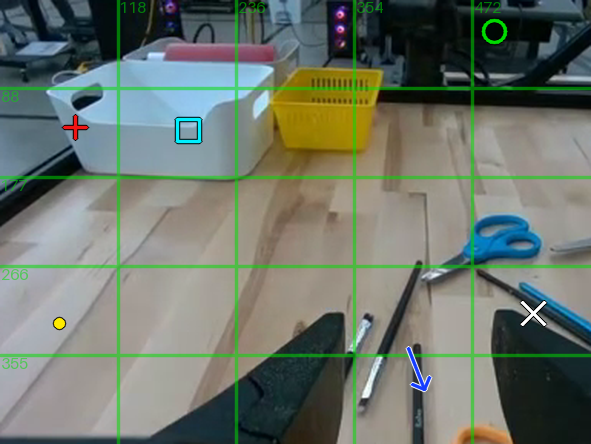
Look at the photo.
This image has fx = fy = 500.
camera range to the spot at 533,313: 31 cm
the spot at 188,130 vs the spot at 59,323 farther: The spot at 188,130
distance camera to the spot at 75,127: 53 cm
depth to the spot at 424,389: 27 cm
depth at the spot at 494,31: 105 cm
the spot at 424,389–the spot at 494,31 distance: 100 cm
